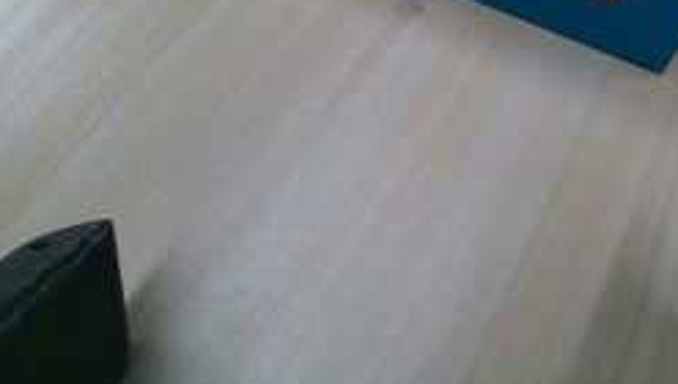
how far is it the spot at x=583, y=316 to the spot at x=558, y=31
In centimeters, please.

6.2 centimetres

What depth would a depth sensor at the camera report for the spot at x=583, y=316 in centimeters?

9.8 centimetres

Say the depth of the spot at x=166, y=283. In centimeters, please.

10.2 centimetres

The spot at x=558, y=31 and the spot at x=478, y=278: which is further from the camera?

The spot at x=558, y=31

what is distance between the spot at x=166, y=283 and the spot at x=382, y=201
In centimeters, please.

4.0 centimetres

